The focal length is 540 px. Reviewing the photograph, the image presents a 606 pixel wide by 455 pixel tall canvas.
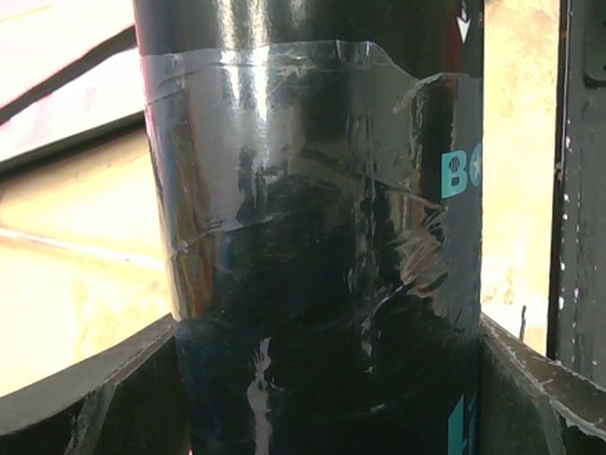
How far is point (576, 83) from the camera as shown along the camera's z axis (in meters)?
0.37

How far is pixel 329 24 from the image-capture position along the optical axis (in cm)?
7.6

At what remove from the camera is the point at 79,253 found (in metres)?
0.43

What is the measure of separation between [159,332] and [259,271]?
0.05 meters

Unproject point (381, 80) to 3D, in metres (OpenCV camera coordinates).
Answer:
(0.012, -0.022, 0.079)

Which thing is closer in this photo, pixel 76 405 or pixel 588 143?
pixel 76 405

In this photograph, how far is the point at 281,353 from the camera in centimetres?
9.1

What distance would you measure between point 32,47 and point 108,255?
0.21m

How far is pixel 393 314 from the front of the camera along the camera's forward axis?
0.09 meters

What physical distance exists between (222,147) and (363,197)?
0.90 inches

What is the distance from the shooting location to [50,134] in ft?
1.46

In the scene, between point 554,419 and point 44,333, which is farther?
point 44,333

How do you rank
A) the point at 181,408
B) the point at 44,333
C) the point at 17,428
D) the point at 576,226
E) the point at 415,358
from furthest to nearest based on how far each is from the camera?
the point at 44,333 → the point at 576,226 → the point at 181,408 → the point at 415,358 → the point at 17,428

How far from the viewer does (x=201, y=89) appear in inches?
3.30

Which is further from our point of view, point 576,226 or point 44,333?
point 44,333

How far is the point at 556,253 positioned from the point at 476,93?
0.27m

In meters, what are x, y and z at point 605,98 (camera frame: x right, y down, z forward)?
(0.210, -0.090, 0.353)

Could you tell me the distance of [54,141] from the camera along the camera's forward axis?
44.2 centimetres

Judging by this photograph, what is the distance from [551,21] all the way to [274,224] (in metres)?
0.40

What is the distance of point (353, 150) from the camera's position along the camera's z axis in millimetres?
82

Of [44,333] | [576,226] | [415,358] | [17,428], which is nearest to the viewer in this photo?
[17,428]

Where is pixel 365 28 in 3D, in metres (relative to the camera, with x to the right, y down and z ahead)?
(0.009, -0.029, 0.077)

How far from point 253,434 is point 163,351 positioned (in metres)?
0.03
